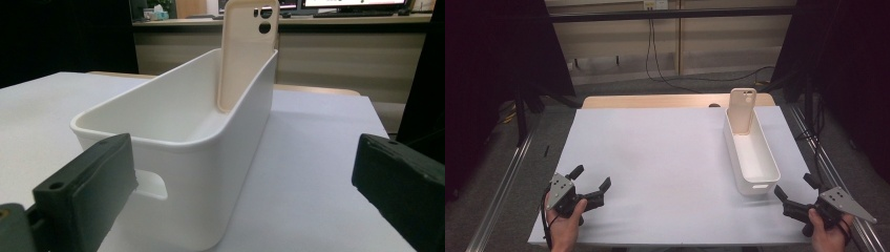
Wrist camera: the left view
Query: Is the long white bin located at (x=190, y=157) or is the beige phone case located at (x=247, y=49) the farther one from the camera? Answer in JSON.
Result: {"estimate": "beige phone case"}
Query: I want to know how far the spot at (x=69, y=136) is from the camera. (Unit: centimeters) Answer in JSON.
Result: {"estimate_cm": 32.1}
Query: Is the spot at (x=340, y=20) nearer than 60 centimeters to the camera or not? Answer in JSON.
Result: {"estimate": false}
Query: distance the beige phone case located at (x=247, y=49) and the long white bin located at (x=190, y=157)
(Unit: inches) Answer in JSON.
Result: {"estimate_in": 10.4}
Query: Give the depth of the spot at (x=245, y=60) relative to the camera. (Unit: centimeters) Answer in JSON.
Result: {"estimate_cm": 34.4}
